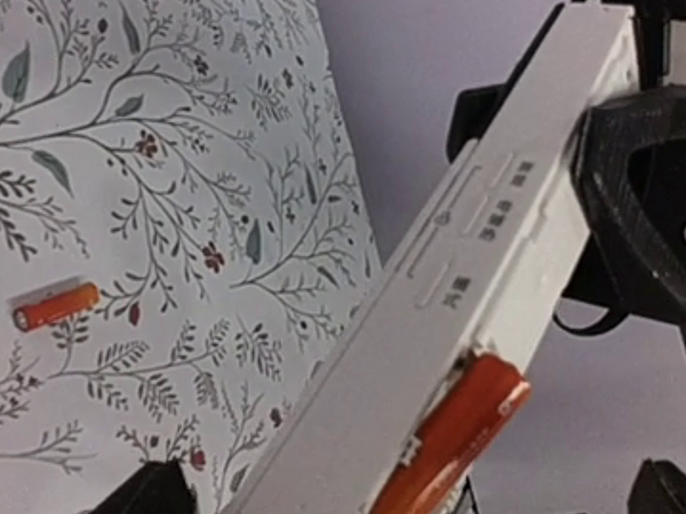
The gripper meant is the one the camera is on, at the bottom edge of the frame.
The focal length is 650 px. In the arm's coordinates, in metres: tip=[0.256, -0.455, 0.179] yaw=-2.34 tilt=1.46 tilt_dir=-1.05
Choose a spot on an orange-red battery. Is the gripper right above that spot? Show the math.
Orange-red battery: pixel (44, 312)
Going straight down, the gripper lands at: (409, 505)
Error right in the picture ≈ 0.031 m, ignoring height (the point only appears left of the landing spot because of the viewpoint)
Error up in the picture ≈ 0.095 m
Picture right, in the arm's axes = (cos(yaw), sin(yaw)) = (cos(-2.34), sin(-2.34)) = (-0.696, -0.718)
Picture up, in the arm's axes = (-sin(yaw), cos(yaw)) = (0.718, -0.696)
Move = error right × picture right + error up × picture up = 0.031 × (-0.696, -0.718) + 0.095 × (0.718, -0.696) = (0.047, -0.088) m
Goal = tip + move = (0.256, -0.455) + (0.047, -0.088) = (0.303, -0.543) m
Distance to move = √(0.047² + (-0.088)²) = 0.100 m
Lined up (within 0.02 m)? 0.100 ≥ 0.02, so no
